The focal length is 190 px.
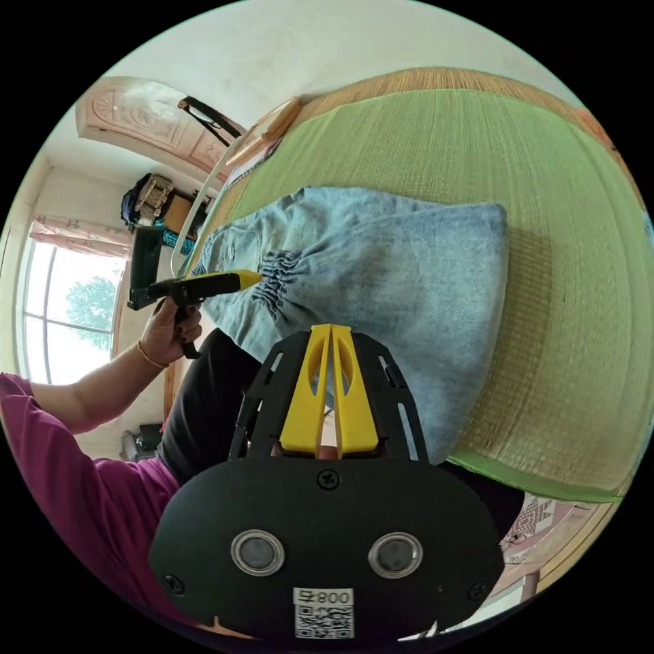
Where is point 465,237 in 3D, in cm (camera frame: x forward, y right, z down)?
(16.8, 15.3, -10.7)

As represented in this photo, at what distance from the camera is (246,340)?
34.7 cm

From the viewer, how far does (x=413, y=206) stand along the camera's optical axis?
0.680ft

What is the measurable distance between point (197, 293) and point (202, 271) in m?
0.408

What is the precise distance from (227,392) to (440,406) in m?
0.403

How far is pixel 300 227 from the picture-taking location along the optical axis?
318mm

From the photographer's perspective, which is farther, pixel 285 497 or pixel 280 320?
pixel 280 320

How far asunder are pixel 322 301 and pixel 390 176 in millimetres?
251

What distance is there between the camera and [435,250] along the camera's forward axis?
0.610 feet

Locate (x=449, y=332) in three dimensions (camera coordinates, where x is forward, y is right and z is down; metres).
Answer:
(0.168, 0.118, 0.000)

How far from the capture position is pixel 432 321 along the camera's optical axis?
0.580 feet

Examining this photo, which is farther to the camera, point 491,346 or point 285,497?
point 491,346

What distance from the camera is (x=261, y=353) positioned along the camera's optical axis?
0.312 m

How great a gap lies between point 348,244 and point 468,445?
0.292 metres

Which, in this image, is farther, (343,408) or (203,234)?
(203,234)

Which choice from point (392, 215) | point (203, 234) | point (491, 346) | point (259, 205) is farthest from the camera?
point (203, 234)

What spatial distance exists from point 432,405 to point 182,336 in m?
0.337

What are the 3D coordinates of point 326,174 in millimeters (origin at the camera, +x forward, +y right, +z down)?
(336, -8, -345)

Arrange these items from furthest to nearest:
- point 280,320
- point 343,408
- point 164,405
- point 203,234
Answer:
1. point 164,405
2. point 203,234
3. point 280,320
4. point 343,408

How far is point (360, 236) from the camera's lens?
0.810 feet

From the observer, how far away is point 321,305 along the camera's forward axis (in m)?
0.241

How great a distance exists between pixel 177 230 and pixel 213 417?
8.302 ft

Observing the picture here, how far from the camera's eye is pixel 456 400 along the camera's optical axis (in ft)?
0.501
